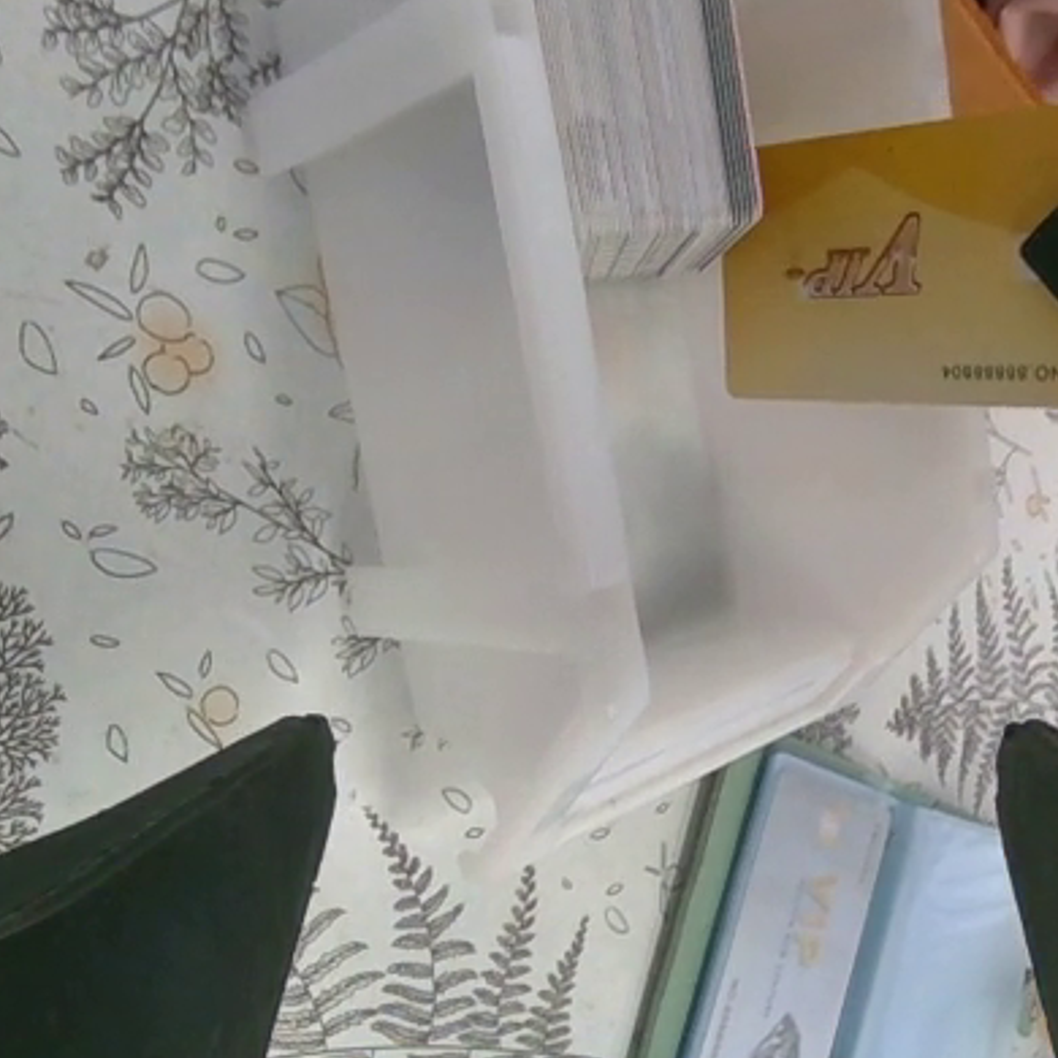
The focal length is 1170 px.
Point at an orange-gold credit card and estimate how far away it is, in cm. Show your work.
Location: (891, 310)
Edge pixels: (911, 126), (911, 402)
Apparent size = 402 − 126 = 276 px
Real size ≈ 5.2 cm
Distance = focal length × real size ÷ apparent size = 1170 × 5.2 ÷ 276 = 22.0 cm
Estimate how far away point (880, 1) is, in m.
0.24
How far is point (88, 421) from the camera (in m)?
0.20
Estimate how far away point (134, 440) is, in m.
0.21
